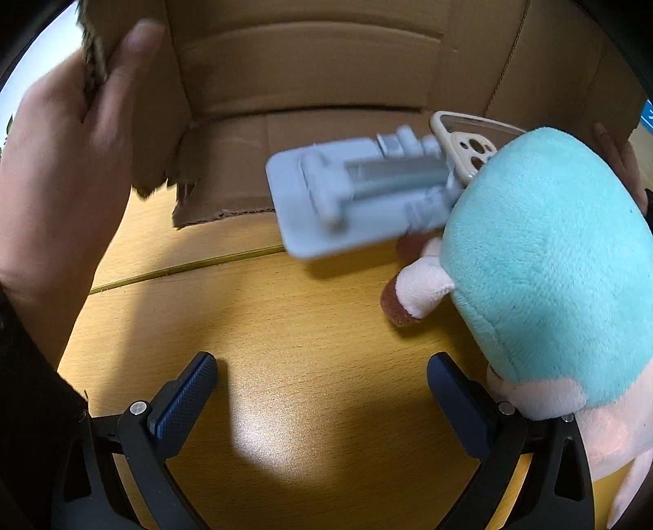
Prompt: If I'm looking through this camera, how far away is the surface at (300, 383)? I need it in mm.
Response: 122 millimetres

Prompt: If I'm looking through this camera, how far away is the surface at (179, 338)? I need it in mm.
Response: 133 millimetres

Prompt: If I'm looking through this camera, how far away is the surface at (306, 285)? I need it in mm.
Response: 154 millimetres

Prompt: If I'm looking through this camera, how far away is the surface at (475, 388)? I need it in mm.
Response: 75 millimetres

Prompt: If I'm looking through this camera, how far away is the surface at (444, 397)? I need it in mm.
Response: 89 millimetres

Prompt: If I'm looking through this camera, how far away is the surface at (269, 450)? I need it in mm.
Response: 101 millimetres

